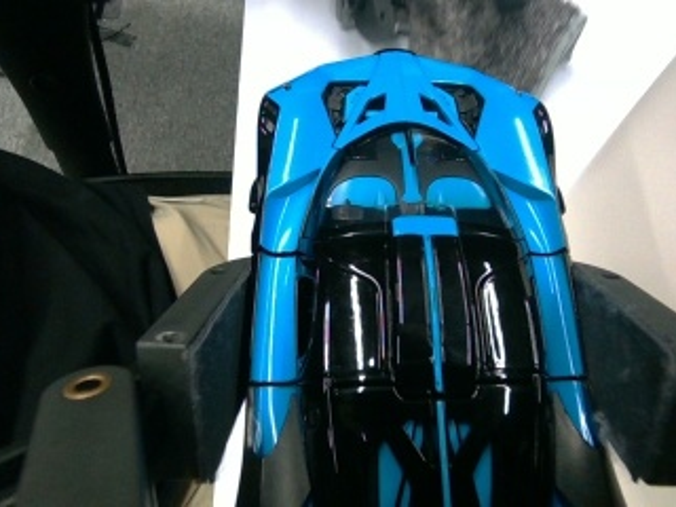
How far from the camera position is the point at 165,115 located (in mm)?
1135

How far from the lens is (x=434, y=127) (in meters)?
0.09

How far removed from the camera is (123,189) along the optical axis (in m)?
0.39

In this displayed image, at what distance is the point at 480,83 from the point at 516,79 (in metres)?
0.21

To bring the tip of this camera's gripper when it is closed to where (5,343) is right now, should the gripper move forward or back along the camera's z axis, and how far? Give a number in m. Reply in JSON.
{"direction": "forward", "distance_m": 0.140}

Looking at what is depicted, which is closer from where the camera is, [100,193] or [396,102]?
[396,102]

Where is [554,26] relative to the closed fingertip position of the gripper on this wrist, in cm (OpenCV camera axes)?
(11.5, -14.4, 15.4)

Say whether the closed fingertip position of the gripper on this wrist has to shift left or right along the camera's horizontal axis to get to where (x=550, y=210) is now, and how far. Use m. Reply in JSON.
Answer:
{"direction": "right", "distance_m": 0.029}

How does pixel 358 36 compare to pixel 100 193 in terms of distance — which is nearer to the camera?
pixel 358 36

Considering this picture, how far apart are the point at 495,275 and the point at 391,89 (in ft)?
0.15

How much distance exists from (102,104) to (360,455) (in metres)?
0.48

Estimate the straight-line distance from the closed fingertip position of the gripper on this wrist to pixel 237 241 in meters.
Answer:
0.15

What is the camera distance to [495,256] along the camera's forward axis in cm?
8.4

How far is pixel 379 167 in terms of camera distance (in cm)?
9.2

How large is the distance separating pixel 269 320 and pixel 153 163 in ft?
3.61

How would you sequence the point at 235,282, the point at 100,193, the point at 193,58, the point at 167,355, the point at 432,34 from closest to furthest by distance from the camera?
the point at 167,355, the point at 235,282, the point at 432,34, the point at 100,193, the point at 193,58

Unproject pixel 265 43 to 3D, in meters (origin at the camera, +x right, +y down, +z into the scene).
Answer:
(-0.048, -0.141, 0.309)

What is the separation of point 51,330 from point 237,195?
132mm

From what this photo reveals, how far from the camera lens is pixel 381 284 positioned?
82 mm

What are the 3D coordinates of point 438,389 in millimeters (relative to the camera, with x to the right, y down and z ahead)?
(17, 23, 75)

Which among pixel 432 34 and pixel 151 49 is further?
pixel 151 49

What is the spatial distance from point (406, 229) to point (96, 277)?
266mm

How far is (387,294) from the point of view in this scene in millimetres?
81

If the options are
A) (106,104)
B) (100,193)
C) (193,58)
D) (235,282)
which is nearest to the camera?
(235,282)

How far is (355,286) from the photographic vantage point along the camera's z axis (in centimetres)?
8.3

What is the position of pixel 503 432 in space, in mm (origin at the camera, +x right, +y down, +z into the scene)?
(27, 29, 74)

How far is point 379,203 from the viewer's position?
8.9cm
